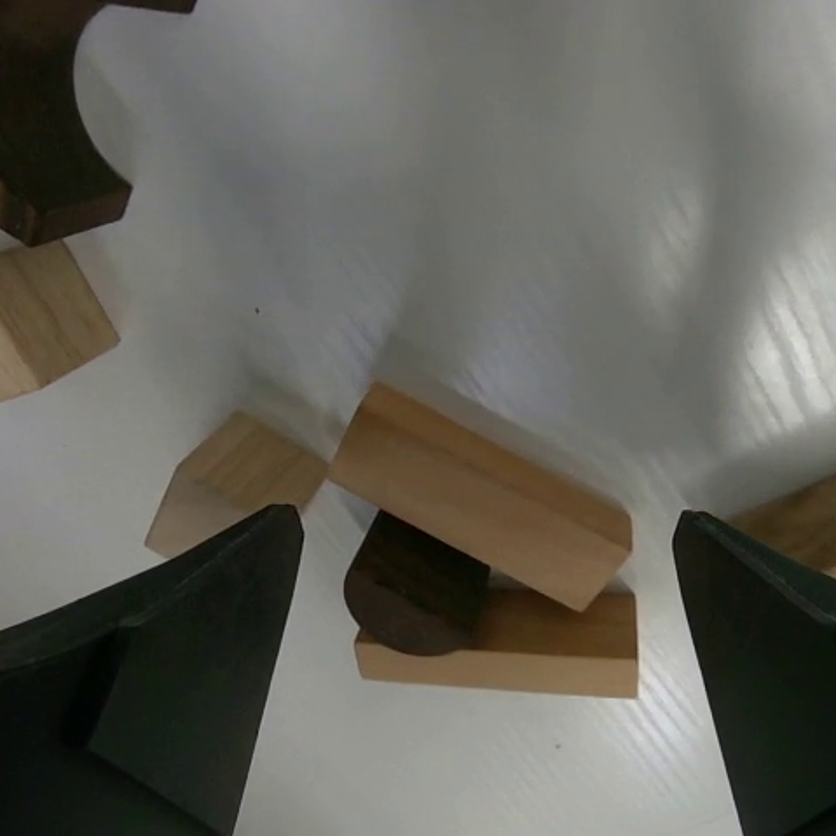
how much further does the gripper need to advance to be level with the tan block seen at 14,318
[A] 0.073 m
[B] 0.035 m
Answer:
B
What's the forward offset of the dark brown wooden arch block seen at 11,152 from the fingertips along the tool axis?
[A] 0.017 m
[B] 0.046 m
[C] 0.075 m
[D] 0.028 m
Answer:
B
The tan block seen at 14,318 left of the gripper?
[A] Yes
[B] No
Answer:
A
Relative to the hand, does the dark brown wooden arch block seen at 11,152 fall on the left or right?
[A] right
[B] left
Answer:
B
